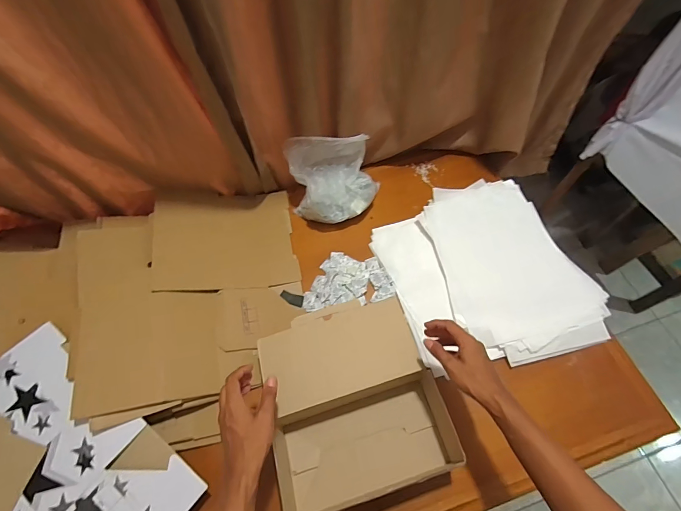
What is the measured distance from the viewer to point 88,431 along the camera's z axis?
582 mm

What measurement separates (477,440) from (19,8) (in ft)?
3.119

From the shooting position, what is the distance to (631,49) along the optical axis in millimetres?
1546

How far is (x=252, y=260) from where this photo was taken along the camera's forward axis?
811 millimetres

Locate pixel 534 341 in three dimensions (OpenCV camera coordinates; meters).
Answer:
(0.388, 0.171, 0.692)

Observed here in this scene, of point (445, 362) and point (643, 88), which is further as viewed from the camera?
point (643, 88)

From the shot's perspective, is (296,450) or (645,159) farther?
(645,159)

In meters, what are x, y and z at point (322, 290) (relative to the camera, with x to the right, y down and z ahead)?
(-0.040, 0.078, 0.775)

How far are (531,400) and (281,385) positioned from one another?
0.475m

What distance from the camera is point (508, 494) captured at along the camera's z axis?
1.963 feet

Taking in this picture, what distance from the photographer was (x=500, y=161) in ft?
2.987

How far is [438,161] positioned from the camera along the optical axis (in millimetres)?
953

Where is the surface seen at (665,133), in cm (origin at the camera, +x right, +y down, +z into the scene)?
(86.7, -32.4, 92.3)

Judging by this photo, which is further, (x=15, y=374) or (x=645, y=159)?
(x=645, y=159)

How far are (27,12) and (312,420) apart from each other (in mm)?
745

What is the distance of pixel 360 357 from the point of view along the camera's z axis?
0.675 metres

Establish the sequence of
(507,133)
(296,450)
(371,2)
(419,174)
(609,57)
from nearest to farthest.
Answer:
(371,2), (296,450), (507,133), (419,174), (609,57)

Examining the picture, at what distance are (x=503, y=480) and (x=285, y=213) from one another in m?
0.717

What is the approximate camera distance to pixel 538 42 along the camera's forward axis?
612 millimetres

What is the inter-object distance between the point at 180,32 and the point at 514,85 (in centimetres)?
62.5

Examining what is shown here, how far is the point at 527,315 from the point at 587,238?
1286mm

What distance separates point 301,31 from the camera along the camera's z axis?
1.896ft

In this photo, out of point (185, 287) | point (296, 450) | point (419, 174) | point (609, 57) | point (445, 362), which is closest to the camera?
point (445, 362)
